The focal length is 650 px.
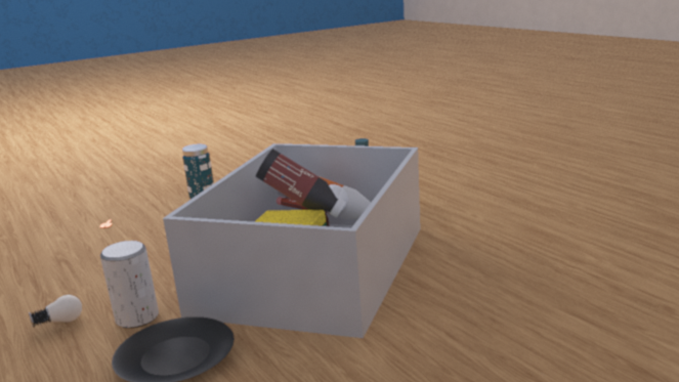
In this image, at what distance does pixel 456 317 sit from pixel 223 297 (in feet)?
1.162

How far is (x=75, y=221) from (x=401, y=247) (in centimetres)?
77.0

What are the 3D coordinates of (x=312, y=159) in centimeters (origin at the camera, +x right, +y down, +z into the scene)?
(-5.3, -6.3, 130.0)

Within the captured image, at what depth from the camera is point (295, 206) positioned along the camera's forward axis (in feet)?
3.993

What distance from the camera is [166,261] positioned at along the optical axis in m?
1.233

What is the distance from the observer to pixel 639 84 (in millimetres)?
2423

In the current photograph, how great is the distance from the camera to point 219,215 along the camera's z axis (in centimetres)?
111.4

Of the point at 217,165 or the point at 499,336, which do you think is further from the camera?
the point at 217,165

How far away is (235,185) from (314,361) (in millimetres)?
395

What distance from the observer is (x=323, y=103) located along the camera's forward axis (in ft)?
8.067

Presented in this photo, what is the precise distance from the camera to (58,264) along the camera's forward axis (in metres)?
1.256

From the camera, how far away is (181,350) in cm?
93.4

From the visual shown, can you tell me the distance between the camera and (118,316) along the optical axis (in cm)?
100.6

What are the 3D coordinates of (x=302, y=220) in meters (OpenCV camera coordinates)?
(-0.058, 0.047, 1.022)

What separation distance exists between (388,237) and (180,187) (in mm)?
762

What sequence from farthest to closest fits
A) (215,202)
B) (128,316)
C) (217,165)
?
(217,165) → (215,202) → (128,316)
